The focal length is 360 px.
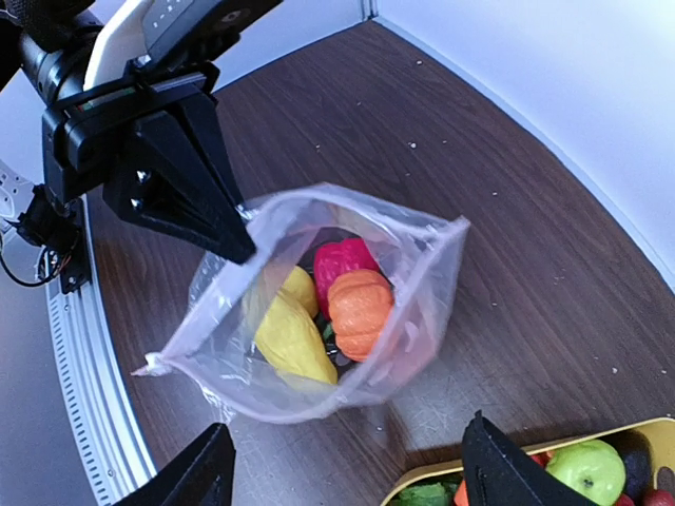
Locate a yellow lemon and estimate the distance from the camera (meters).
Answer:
(290, 335), 0.308 meters

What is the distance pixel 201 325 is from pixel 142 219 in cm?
6.4

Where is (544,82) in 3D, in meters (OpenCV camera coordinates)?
(0.302, -0.252, 0.437)

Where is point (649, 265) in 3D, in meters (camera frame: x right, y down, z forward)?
(0.430, 0.020, 0.374)

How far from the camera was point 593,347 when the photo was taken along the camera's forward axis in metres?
0.346

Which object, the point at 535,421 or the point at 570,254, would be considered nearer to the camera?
the point at 535,421

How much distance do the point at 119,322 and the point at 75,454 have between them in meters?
0.220

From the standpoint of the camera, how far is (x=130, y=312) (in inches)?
17.66

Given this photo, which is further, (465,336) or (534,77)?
(534,77)

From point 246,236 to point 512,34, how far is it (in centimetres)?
52.2

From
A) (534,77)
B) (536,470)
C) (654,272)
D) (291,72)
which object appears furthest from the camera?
(291,72)

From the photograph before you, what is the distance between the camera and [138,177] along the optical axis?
13.9cm

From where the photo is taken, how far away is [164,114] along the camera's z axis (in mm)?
134

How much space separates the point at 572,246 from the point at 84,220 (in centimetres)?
78.6

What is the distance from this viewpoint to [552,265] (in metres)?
0.398

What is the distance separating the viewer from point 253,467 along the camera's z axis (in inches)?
13.56

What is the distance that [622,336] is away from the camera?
343 millimetres

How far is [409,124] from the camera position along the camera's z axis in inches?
20.57
